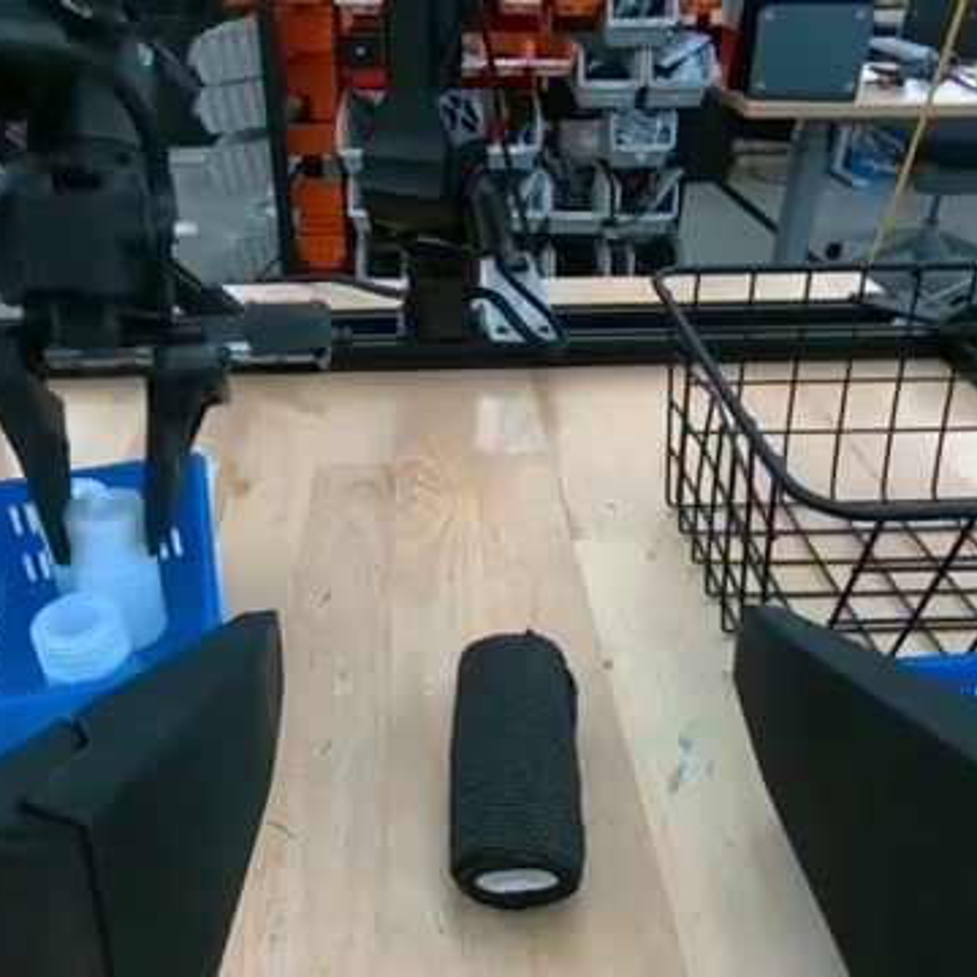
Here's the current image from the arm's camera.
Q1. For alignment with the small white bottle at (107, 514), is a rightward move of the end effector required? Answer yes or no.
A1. no

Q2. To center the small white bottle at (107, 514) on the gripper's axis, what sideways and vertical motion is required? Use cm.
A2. Left: 13.3 cm, then down: 7.1 cm.

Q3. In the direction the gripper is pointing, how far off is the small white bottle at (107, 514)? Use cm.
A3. About 21.7 cm.

